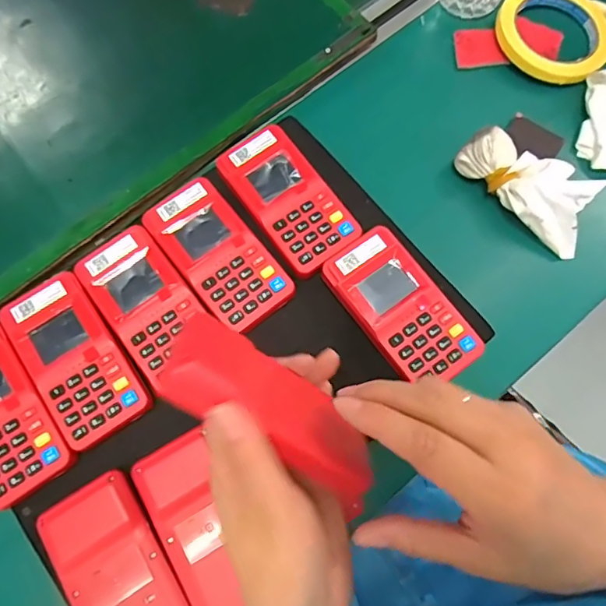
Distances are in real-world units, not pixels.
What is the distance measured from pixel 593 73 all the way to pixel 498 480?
390mm

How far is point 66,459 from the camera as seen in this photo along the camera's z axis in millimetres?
346

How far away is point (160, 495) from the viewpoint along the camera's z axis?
0.33 metres

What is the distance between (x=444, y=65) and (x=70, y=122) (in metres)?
0.34

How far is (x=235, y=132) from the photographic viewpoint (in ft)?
1.43

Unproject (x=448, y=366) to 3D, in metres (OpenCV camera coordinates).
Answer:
(0.102, 0.045, 0.356)

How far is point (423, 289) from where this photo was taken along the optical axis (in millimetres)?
371

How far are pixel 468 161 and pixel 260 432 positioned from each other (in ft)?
0.96

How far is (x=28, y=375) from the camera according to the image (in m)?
0.36

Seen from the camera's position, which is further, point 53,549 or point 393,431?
point 53,549

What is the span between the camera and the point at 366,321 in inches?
14.34

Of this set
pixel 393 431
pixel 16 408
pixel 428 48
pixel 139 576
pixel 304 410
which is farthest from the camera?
pixel 428 48

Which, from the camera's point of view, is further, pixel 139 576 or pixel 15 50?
pixel 15 50

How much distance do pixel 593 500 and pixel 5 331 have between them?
1.253 feet

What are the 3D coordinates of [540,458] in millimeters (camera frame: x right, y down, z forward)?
(109, 71, 232)

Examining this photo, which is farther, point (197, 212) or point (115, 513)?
point (197, 212)

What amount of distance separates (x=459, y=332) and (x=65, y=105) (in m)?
0.39

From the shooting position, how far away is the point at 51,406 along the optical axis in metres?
0.35

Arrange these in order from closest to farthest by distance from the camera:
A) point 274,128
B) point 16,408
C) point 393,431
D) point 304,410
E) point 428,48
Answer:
point 393,431
point 304,410
point 16,408
point 274,128
point 428,48

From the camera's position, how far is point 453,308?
367 mm

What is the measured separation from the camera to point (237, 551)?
0.778 ft

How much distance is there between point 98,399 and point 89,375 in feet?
0.06

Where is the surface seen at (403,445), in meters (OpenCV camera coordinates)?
(0.045, 0.064, 0.228)
